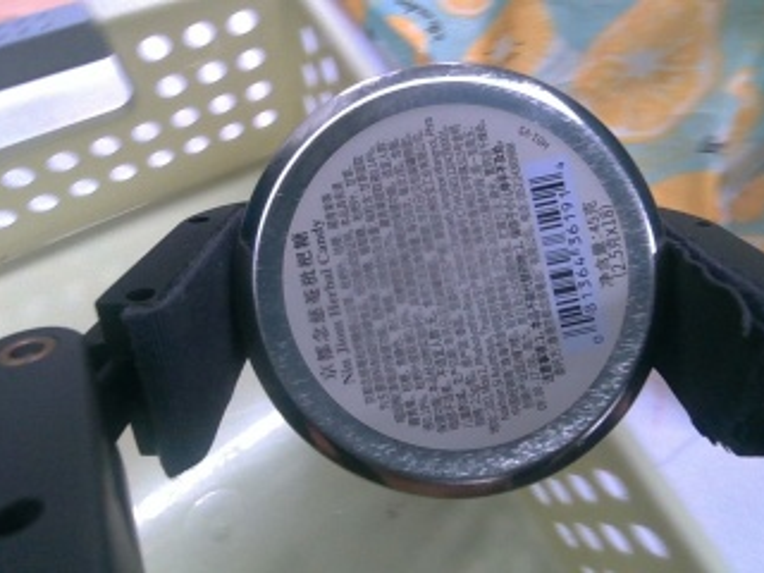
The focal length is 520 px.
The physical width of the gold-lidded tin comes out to 71 millimetres.
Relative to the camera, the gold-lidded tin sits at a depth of 88 millimetres.
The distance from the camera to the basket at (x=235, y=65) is 187 millimetres.
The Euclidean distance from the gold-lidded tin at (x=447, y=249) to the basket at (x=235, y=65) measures 141 millimetres.
